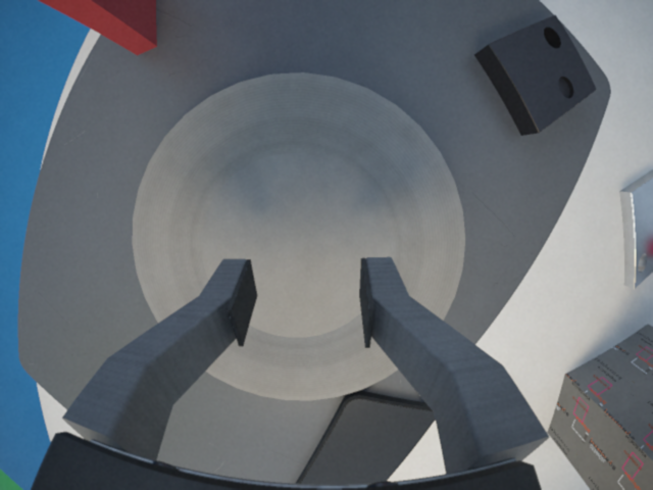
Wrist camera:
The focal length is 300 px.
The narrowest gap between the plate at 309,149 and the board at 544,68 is 6.0 cm.
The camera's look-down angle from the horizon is 77 deg.
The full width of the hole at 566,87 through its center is 1.4 cm.
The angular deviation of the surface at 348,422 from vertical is 90 deg.
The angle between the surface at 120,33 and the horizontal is 90 deg.
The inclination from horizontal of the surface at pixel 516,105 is 90 deg.
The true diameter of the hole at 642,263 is 1.7 cm.
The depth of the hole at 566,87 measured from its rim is 0.4 cm.
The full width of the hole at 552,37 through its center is 1.5 cm.
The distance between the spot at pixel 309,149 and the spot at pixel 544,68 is 14.5 cm.
